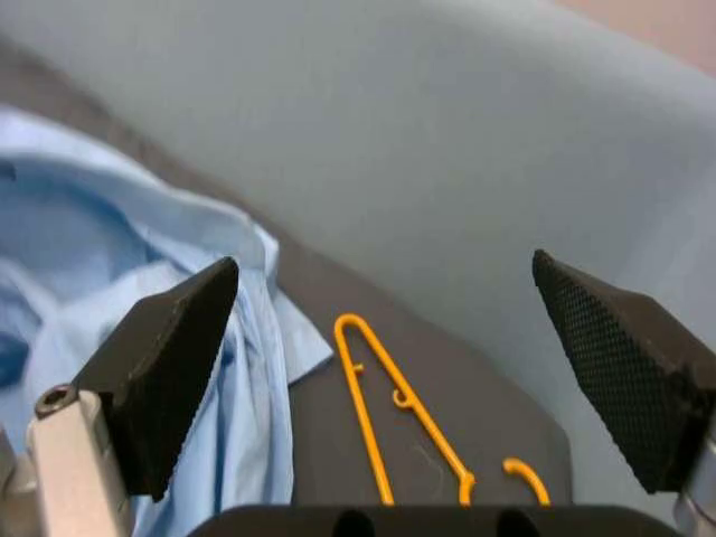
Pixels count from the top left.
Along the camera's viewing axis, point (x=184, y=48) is 64cm out.
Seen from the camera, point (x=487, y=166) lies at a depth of 50cm.
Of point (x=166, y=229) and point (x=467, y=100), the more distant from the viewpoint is point (x=467, y=100).
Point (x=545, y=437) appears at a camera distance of 51cm.
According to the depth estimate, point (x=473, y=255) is 54cm from the camera.
